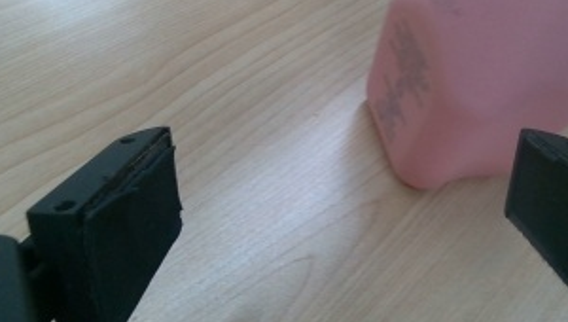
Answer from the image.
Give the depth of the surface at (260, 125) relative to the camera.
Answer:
8 in
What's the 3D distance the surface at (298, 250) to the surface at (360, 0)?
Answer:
6 in
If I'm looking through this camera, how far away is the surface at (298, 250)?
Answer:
7 in
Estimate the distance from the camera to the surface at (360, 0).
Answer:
10 in
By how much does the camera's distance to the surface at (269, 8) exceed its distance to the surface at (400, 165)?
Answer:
3 in
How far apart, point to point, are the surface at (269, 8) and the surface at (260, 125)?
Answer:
3 in
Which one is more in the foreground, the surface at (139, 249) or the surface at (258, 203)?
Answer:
the surface at (139, 249)
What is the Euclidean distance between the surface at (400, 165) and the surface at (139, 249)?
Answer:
5 in
